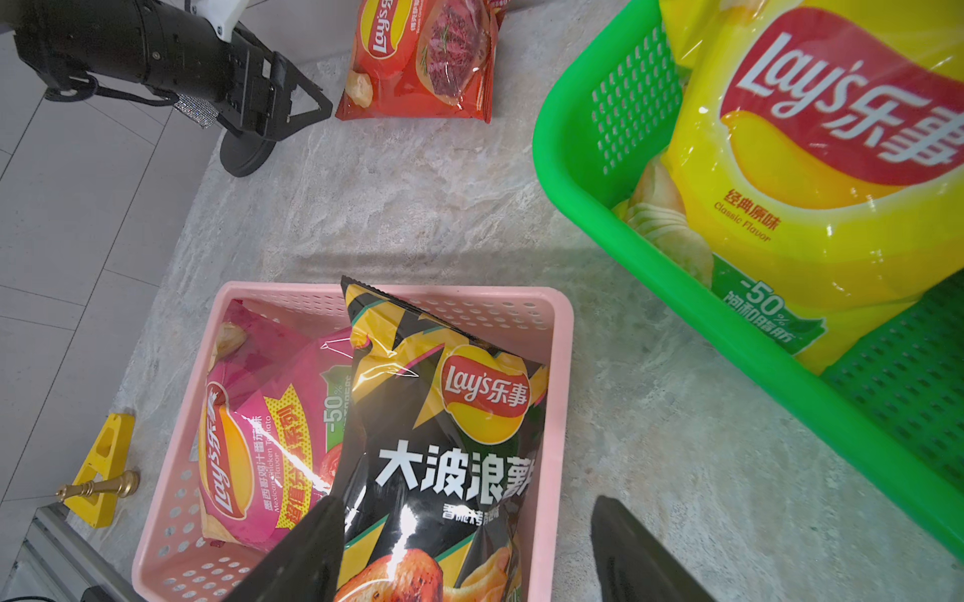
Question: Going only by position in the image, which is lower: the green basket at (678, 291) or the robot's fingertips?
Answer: The robot's fingertips are lower in the image.

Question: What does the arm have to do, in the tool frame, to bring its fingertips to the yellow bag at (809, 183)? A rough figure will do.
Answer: The TCP reaches the yellow bag at (809, 183) after a tool-frame translation of 6 inches right, 3 inches up and 4 inches forward.

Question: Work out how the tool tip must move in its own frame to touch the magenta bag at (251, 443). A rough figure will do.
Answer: The TCP reaches the magenta bag at (251, 443) after a tool-frame translation of 6 inches left, 3 inches down and 4 inches forward.

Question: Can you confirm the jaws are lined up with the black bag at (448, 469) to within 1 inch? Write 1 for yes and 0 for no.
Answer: 0

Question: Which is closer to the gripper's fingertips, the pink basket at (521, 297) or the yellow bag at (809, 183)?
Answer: Of the pink basket at (521, 297) and the yellow bag at (809, 183), the one closer to the gripper's fingertips is the pink basket.

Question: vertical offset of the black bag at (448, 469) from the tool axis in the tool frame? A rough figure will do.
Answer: The gripper's vertical error to the black bag at (448, 469), expressed in its own frame, is 2 inches down.

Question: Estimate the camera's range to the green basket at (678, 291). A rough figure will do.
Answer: Looking through the camera, the green basket at (678, 291) is about 7 inches away.

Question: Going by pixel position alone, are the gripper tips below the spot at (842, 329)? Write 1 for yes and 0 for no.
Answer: 1.

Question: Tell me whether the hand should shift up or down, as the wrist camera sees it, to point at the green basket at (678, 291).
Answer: To point right at the green basket at (678, 291), the image-frame shift for the gripper is up.

